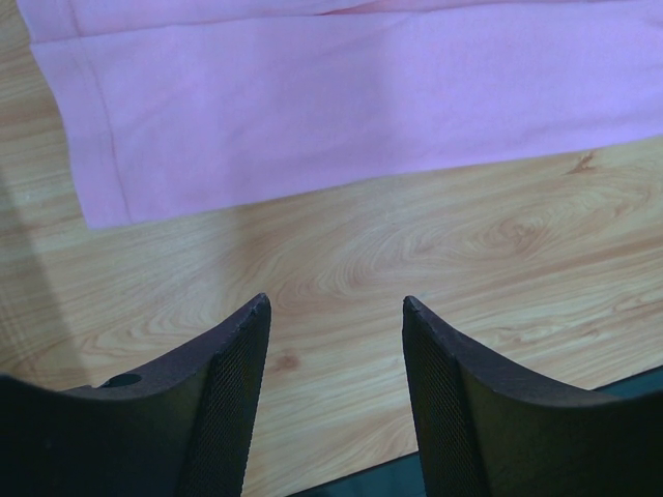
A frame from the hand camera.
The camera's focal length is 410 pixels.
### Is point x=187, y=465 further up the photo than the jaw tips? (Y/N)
N

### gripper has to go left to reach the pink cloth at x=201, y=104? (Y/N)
Y

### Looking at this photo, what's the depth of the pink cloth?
23.7 centimeters

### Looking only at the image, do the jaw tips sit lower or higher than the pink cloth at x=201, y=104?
lower

